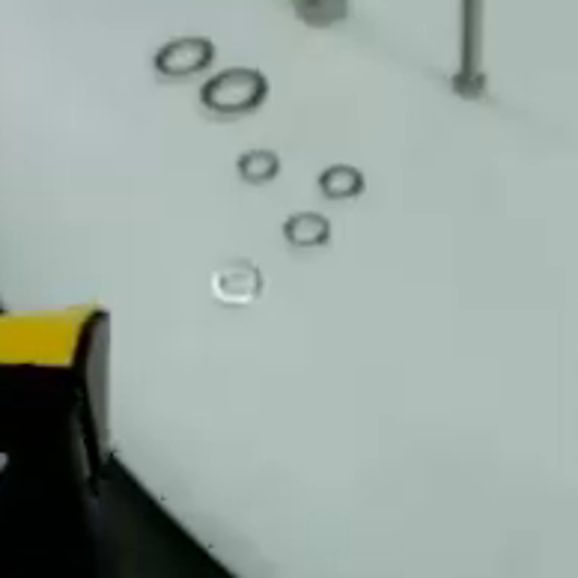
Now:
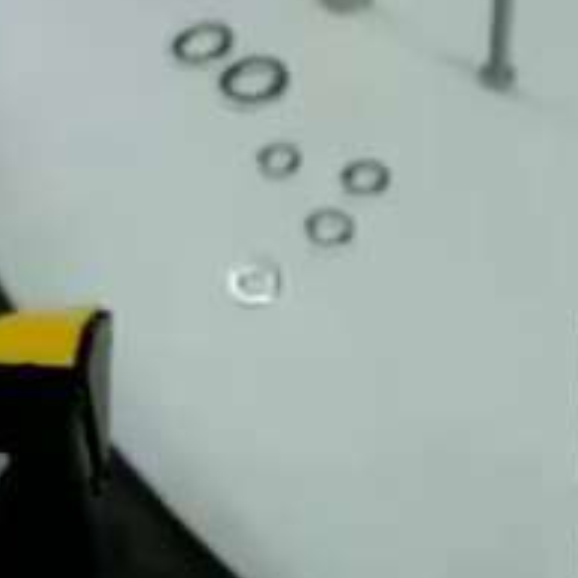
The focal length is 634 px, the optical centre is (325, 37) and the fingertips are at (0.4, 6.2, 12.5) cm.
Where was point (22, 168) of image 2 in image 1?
[12, 182]
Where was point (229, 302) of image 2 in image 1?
[213, 303]
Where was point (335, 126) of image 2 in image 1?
[313, 134]
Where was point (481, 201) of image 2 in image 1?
[455, 204]
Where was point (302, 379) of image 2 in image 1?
[284, 377]
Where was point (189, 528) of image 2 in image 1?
[185, 530]
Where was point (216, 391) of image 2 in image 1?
[203, 391]
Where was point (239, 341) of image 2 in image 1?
[225, 344]
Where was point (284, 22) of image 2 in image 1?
[263, 35]
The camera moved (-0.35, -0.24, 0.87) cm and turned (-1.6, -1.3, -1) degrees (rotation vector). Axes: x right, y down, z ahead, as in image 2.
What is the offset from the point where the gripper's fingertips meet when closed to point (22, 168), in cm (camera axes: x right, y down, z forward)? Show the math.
Match in image 1: (12, 182)
Lens distortion: too large to triangulate
Depth: about 27.9 cm
Right of the camera: about -14.8 cm
Down from the camera: about 6.4 cm
Offset = (right, down, depth) - fingertips = (-14.8, 6.4, 27.9) - (0.4, 6.2, 12.5) = (-15.2, 0.2, 15.4) cm
Would closing now pinch that exact spot? no
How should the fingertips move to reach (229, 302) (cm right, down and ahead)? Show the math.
Match in image 1: (213, 303)
Lens distortion: too large to triangulate
Depth: about 21.4 cm
Right of the camera: about -3.5 cm
Down from the camera: about 9.6 cm
Offset = (right, down, depth) - fingertips = (-3.5, 9.6, 21.4) - (0.4, 6.2, 12.5) = (-3.9, 3.4, 8.9) cm
Would closing now pinch that exact spot? no
